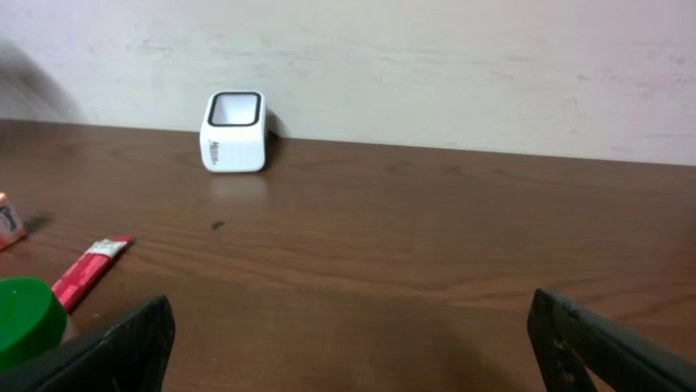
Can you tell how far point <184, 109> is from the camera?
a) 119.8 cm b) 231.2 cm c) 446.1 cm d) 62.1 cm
d)
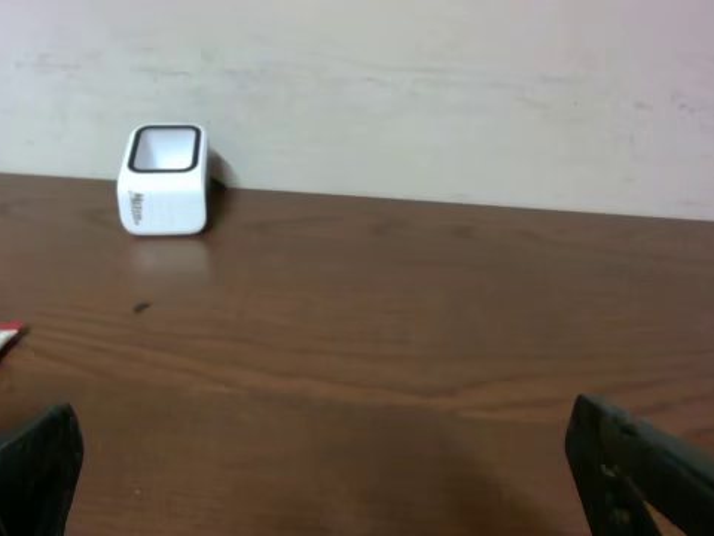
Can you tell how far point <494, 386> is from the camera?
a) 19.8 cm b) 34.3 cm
b)
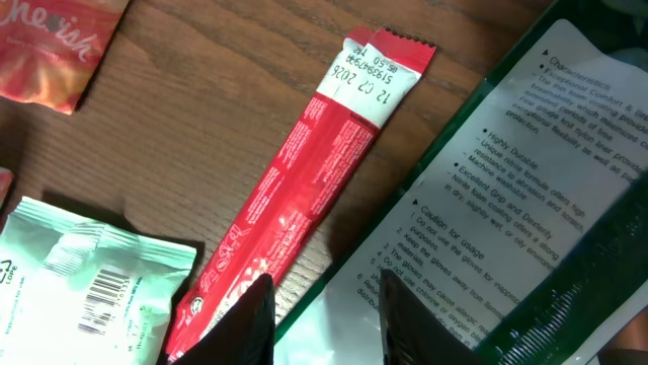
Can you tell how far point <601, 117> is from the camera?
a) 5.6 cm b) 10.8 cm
b)
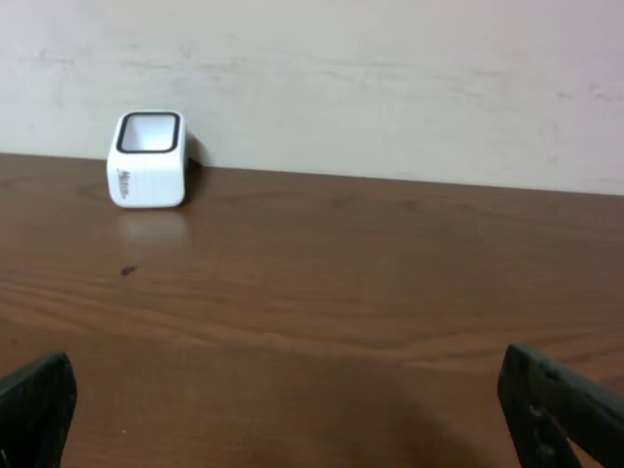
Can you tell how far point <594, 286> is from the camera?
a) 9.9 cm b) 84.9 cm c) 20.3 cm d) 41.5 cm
d)
